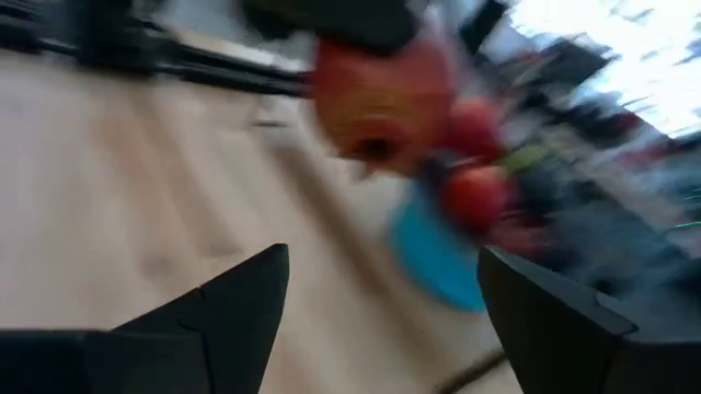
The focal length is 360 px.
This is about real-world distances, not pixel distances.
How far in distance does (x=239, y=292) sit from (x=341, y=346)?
0.25 metres

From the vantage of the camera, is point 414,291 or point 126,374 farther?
point 414,291

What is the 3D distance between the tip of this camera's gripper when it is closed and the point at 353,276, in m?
0.27

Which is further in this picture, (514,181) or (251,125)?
(251,125)

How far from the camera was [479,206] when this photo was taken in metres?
0.25

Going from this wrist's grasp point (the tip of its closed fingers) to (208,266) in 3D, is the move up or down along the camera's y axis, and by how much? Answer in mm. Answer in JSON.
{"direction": "down", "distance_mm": 36}

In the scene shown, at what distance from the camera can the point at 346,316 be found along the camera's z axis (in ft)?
1.06

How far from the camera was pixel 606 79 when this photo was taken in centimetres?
261.9

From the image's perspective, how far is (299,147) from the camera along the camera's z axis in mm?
510

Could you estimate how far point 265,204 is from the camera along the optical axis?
38.1cm

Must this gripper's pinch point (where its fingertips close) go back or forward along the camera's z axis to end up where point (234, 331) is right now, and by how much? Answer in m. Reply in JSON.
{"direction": "back", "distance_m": 0.039}

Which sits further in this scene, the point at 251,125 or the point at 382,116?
the point at 251,125

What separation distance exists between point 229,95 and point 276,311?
48.2 cm

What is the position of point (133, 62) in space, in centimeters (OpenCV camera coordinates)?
(-25.4, -15.9, 40.9)

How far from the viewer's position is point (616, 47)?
256.5 cm

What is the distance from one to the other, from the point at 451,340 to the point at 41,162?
40.0 cm

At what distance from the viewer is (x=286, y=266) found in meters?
0.10

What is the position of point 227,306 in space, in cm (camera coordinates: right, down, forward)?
(-2.3, 2.0, 6.7)

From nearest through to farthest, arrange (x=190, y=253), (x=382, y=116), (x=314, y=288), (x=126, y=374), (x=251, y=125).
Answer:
(x=126, y=374)
(x=382, y=116)
(x=190, y=253)
(x=314, y=288)
(x=251, y=125)

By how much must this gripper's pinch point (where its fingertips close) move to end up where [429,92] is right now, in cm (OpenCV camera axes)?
(1.6, -5.5, 1.3)

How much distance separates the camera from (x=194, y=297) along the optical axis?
0.07m

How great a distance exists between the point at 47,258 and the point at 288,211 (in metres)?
0.21

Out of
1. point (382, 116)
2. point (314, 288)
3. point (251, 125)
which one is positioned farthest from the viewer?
point (251, 125)

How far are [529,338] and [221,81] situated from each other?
0.53 metres

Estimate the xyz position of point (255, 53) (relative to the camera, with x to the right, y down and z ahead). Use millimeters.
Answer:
(-185, -282, 681)

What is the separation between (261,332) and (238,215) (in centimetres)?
27.9

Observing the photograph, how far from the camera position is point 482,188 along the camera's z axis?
0.25m
